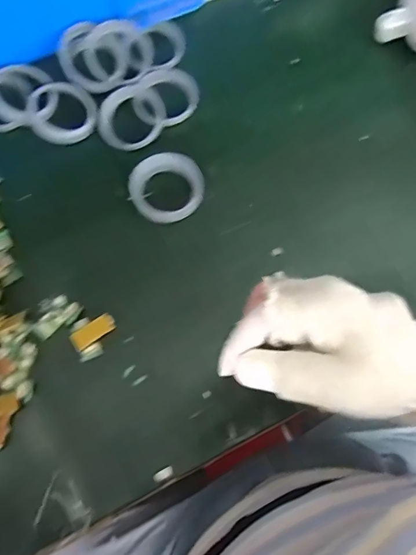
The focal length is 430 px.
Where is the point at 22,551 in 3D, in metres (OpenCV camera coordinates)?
(-0.136, 0.201, 0.315)

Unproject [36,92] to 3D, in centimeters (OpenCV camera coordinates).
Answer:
(-16.1, -17.4, 40.2)

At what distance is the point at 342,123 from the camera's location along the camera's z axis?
17.26 inches

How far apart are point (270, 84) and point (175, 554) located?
48.6cm

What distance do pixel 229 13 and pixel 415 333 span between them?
382 mm

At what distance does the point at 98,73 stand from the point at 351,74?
0.833 feet

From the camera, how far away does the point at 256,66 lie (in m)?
0.45

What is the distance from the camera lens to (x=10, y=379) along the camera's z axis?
33.1 cm

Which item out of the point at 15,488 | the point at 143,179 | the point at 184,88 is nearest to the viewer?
the point at 15,488

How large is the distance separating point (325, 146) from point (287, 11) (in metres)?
0.15

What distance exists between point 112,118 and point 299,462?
385mm

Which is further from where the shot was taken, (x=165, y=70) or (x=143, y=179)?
(x=165, y=70)

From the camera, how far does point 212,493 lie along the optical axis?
433 millimetres

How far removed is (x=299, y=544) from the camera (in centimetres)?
31.0

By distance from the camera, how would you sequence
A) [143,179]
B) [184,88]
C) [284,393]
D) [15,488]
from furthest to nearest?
[184,88], [143,179], [15,488], [284,393]

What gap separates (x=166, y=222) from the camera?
1.253ft

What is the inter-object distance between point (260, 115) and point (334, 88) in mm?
79

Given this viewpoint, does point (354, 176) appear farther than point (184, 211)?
Yes

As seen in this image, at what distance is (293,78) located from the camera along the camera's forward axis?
17.46 inches

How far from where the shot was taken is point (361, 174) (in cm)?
44.7

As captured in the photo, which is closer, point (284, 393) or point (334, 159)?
point (284, 393)

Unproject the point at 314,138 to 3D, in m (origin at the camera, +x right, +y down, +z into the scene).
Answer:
(0.110, -0.144, 0.445)

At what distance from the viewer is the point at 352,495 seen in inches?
13.25
